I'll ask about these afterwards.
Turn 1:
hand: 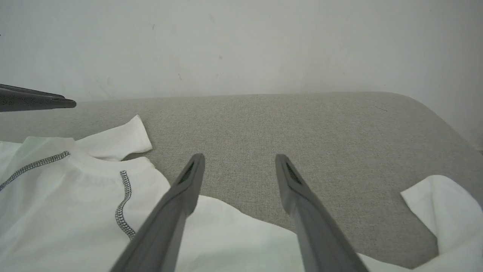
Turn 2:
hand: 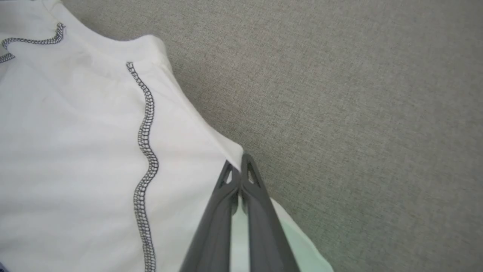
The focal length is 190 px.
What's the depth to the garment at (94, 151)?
5.6 inches
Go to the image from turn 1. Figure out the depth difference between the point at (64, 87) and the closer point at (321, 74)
3.7 inches
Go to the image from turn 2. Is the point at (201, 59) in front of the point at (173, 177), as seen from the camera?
No
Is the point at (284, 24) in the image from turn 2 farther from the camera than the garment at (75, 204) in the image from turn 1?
No
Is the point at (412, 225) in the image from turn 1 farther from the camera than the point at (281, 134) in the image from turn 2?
Yes
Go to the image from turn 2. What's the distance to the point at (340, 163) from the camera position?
5.0 inches
